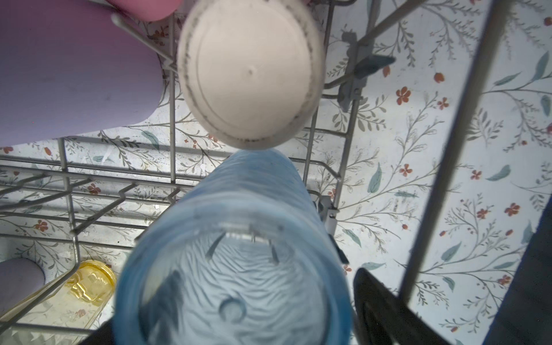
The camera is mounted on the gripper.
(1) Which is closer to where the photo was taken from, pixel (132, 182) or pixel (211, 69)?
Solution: I'd say pixel (211, 69).
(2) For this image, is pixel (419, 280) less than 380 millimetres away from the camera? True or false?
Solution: true
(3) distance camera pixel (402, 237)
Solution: Approximately 245 millimetres.
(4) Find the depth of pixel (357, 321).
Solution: The depth is 91 millimetres.
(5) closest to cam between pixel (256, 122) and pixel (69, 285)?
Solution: Pixel (256, 122), by the look of it.
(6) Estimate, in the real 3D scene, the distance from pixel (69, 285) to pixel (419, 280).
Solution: ~455 millimetres
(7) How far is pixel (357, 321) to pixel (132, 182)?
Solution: That's roughly 252 millimetres.
